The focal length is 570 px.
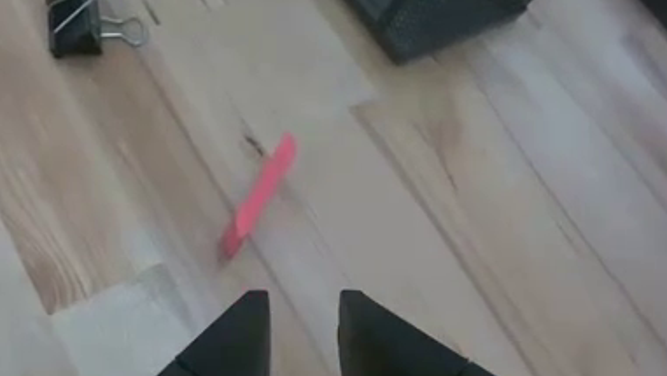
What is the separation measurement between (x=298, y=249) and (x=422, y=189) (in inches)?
2.73

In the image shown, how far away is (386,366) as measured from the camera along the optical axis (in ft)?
0.258

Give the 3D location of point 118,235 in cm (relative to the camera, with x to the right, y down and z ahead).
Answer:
(-7.8, 1.7, 19.7)

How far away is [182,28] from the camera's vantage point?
25.0cm

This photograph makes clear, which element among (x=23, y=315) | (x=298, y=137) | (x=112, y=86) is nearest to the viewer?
(x=23, y=315)

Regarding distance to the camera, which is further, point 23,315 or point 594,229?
point 594,229

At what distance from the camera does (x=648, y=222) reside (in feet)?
1.014

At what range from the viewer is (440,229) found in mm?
256

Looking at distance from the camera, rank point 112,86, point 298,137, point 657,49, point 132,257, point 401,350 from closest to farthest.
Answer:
point 401,350
point 132,257
point 112,86
point 298,137
point 657,49

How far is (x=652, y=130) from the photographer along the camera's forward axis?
34.5 cm

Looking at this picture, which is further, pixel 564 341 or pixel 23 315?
pixel 564 341

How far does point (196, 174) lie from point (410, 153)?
3.99 inches

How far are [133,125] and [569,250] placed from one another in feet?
0.672

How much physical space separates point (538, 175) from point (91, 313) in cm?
21.8

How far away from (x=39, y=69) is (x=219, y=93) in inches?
2.91

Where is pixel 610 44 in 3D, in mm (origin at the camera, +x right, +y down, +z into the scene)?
(162, -85, 368)

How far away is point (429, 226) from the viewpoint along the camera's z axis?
10.01 inches

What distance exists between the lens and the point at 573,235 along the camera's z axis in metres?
0.285

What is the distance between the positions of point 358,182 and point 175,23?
0.108m

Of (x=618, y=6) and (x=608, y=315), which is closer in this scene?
(x=608, y=315)

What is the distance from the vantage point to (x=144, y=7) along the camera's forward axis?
247 millimetres

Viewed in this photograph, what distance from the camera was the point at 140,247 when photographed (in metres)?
0.198

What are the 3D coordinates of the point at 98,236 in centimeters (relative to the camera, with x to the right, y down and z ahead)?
(-8.4, 1.8, 19.4)
